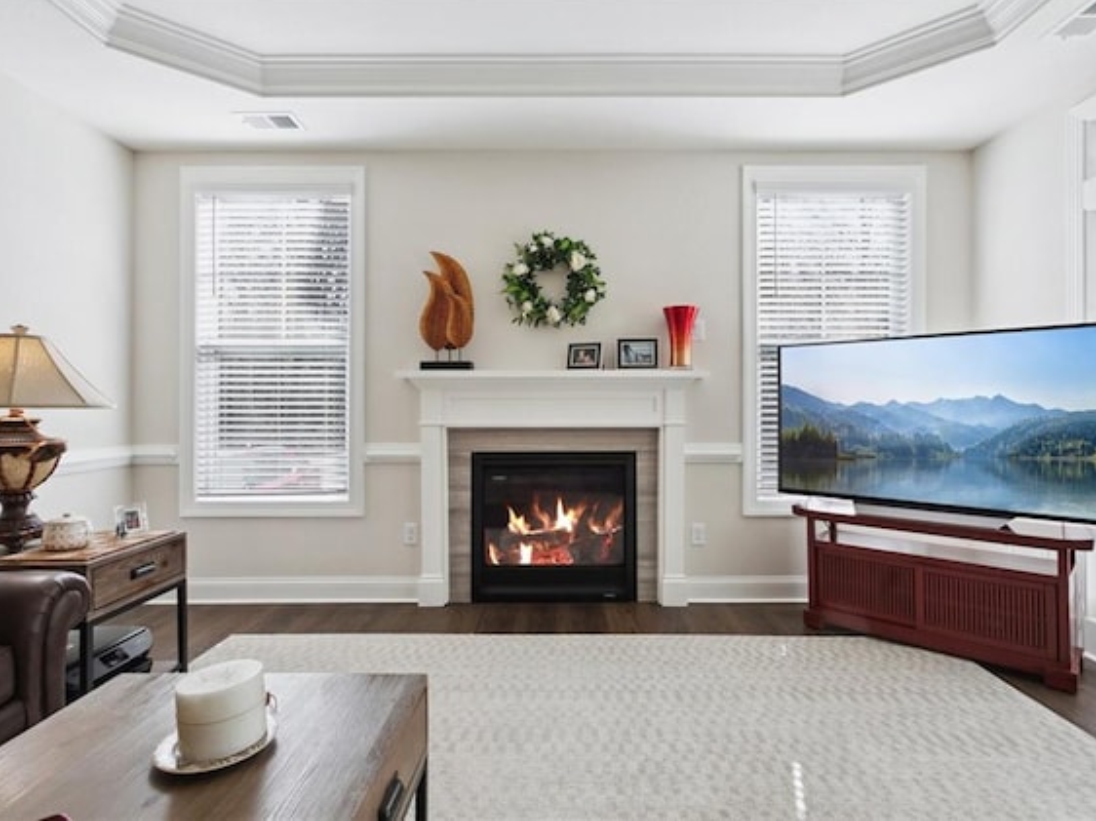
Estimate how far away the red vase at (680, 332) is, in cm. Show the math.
Edge pixels: (680, 304), (680, 368)
Actual span ≈ 36.3 cm
Apparent span = 368 − 304 = 64 px
Focal length ≈ 680 px
Depth = focal length × actual span / apparent span = 680 × 36.3 / 64 = 385.7 cm
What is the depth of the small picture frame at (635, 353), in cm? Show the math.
Edge pixels: (617, 353), (658, 354)
Actual span ≈ 24.1 cm
Apparent span = √((658 − 617)² + (354 − 353)²) = 41 px
Depth = focal length × actual span / apparent span = 680 × 24.1 / 41 = 399.7 cm
